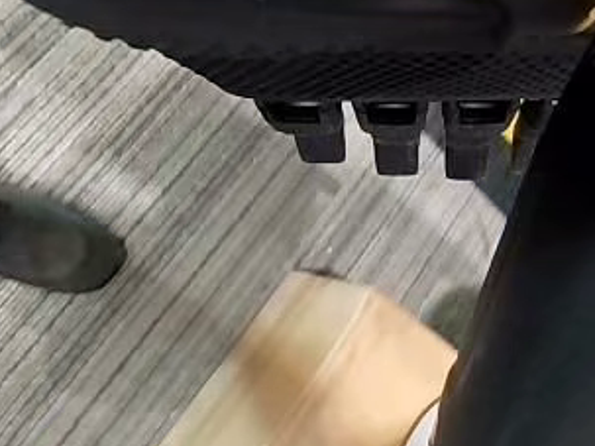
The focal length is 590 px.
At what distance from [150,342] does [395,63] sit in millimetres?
494

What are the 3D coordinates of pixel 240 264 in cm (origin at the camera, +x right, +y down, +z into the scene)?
(-4.8, 3.8, 56.4)

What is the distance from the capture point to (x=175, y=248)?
21.73 inches

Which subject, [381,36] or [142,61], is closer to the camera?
[381,36]

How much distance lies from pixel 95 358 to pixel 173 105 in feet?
0.718

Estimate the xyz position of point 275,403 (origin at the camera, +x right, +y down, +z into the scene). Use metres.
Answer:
(-0.013, 0.123, 0.422)

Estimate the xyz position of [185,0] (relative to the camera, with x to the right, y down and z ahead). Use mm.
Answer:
(-11, -22, 65)

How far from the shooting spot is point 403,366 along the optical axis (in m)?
0.412

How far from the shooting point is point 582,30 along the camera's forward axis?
58 millimetres

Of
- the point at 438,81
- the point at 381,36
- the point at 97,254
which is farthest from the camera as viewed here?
the point at 97,254

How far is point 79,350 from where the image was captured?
53.5 cm

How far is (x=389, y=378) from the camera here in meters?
0.409

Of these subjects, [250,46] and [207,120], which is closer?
[250,46]

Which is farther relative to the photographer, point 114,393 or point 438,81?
point 114,393

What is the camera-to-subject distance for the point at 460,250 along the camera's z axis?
62.4 centimetres

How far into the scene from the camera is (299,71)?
0.097 metres

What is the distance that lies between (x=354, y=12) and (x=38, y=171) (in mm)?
514

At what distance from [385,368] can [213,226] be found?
8.72 inches

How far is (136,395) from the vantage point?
0.543m

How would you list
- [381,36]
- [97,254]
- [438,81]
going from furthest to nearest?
[97,254] → [438,81] → [381,36]

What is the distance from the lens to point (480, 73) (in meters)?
0.088

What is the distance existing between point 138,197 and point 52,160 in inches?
2.67

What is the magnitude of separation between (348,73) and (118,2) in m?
0.038
